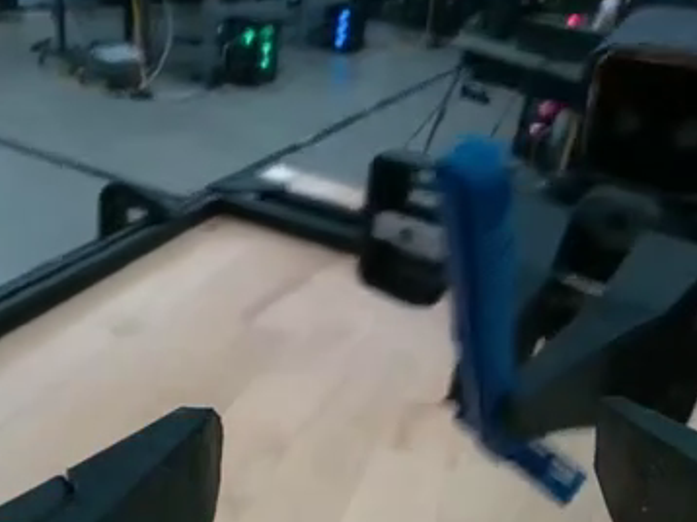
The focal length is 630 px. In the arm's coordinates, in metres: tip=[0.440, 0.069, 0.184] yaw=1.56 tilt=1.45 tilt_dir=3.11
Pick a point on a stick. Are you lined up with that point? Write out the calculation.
Stick: pixel (477, 285)
Going straight down, the gripper lands: below the image
Offset right in the image: about 0.012 m
Offset up in the image: about 0.021 m
Image right, in the arm's axes = (cos(yaw), sin(yaw)) = (cos(1.56), sin(1.56)) = (0.011, 1.000)
Image up, in the arm's axes = (-sin(yaw), cos(yaw)) = (-1.000, 0.011)
Move = offset right * image right + offset up * image up = 0.012 * (0.011, 1.000) + 0.021 * (-1.000, 0.011) = (-0.021, 0.012) m
New position = tip + move = (0.440, 0.069) + (-0.021, 0.012) = (0.419, 0.081) m
Length of the move = sqrt((-0.021)^2 + 0.012^2) = 0.024 m
Lined up (within 0.02 m)? 0.024 >= 0.02, so no
